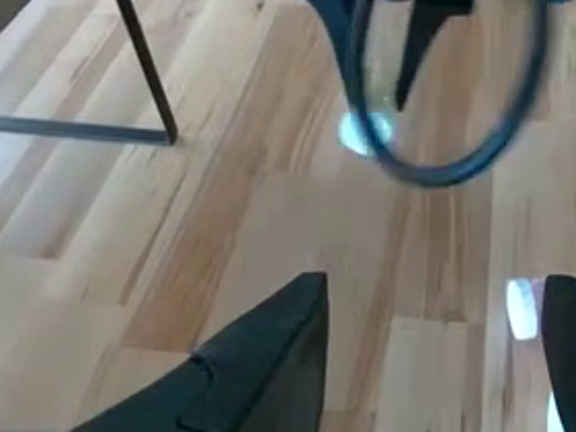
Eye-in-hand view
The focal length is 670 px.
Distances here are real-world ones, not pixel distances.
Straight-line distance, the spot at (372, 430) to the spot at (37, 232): 0.215 m.
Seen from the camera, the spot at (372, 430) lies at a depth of 0.275 m.
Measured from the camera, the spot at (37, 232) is 0.382 m away.
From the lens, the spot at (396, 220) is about 0.346 m away.
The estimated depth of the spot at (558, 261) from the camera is 0.311 m.
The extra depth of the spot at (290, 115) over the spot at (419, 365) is 0.123 m.
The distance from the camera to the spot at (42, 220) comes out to 0.388 m.
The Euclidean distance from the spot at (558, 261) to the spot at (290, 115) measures 0.185 m.
